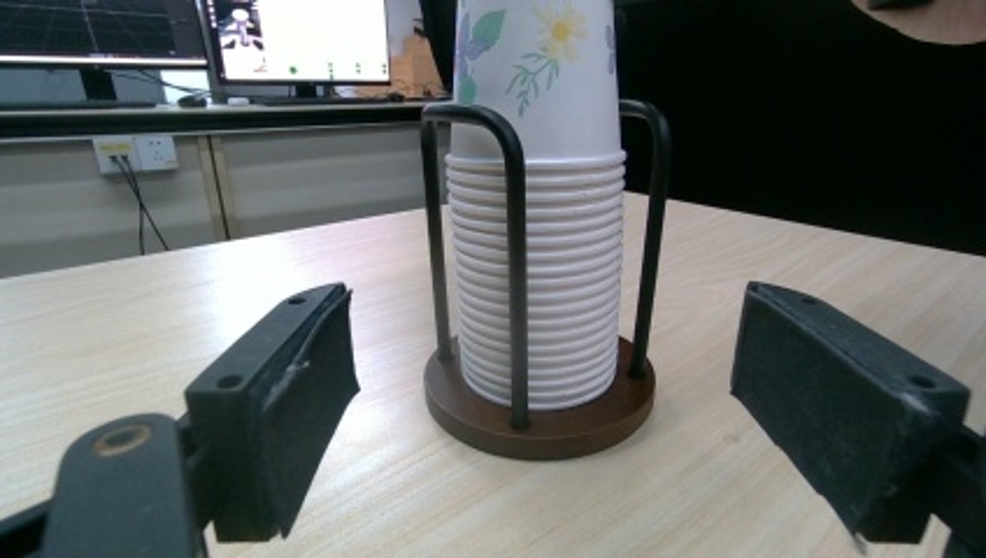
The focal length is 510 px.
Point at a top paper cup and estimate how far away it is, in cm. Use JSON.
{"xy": [536, 47], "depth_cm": 16.6}
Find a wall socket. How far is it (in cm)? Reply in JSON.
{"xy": [149, 152], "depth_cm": 128.6}
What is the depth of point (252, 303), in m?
0.340
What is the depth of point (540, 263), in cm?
18.6
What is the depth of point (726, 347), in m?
0.281
